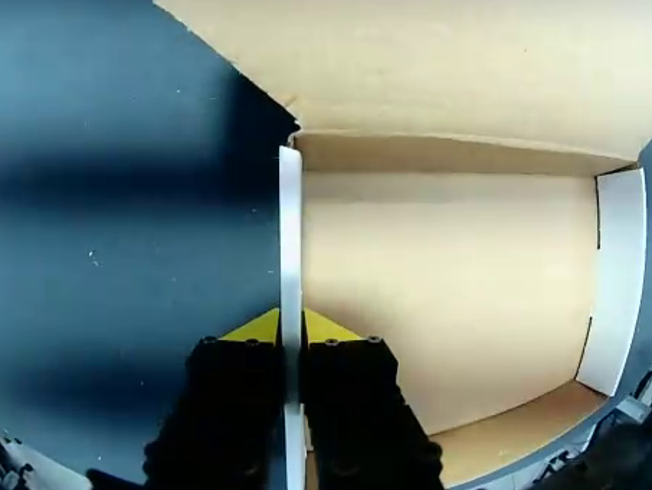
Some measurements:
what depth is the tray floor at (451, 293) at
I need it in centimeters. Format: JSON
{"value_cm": 12.1}
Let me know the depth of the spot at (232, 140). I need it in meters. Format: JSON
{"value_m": 0.109}
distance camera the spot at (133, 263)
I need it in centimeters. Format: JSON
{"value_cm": 10.9}
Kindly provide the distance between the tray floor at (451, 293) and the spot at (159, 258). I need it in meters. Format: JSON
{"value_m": 0.121}
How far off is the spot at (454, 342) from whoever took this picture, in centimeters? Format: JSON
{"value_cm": 12.3}
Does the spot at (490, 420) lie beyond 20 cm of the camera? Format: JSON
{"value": false}
